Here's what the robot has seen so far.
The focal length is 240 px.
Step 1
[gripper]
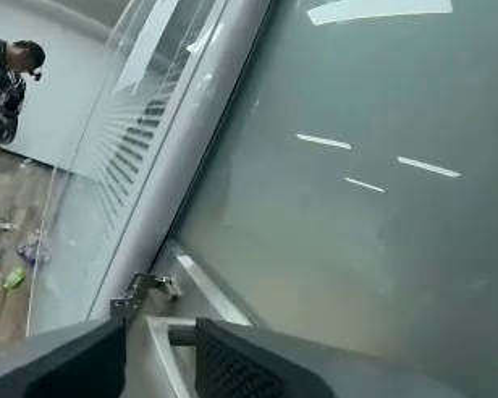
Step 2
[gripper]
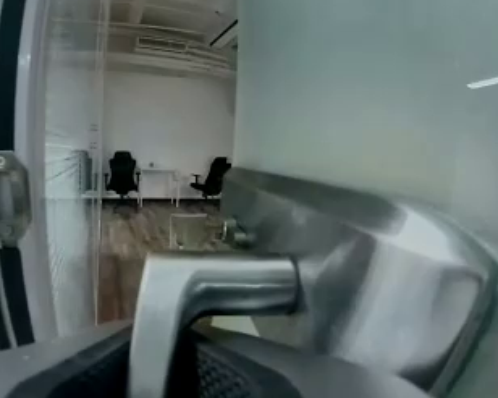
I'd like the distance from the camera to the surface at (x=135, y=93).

Approximately 427.9 cm.

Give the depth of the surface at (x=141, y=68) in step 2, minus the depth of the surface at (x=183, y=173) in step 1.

400.6 cm.

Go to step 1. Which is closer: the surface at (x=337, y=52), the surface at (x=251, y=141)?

The surface at (x=337, y=52).

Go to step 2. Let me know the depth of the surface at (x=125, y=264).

Approximately 207.3 cm.

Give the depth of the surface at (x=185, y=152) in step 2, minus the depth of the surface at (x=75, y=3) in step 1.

247.0 cm.

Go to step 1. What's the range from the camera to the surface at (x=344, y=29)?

Approximately 20.5 cm.

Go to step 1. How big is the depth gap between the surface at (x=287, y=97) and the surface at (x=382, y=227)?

Approximately 8.3 cm.

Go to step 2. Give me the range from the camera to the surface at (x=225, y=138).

Approximately 557.9 cm.

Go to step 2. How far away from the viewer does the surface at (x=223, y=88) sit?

Approximately 534.6 cm.

